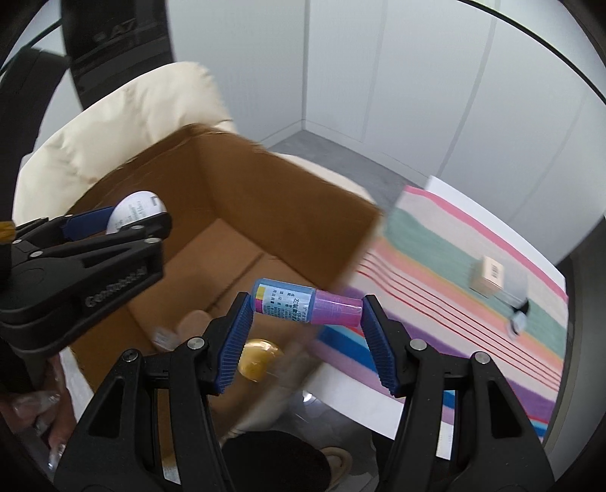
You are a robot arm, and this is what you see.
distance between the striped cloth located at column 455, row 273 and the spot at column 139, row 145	0.637m.
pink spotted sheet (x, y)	No pink spotted sheet in this image.
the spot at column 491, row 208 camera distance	0.950m.
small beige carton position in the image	column 489, row 274
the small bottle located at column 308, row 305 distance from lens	0.114m.
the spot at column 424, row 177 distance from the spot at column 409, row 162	0.119m.
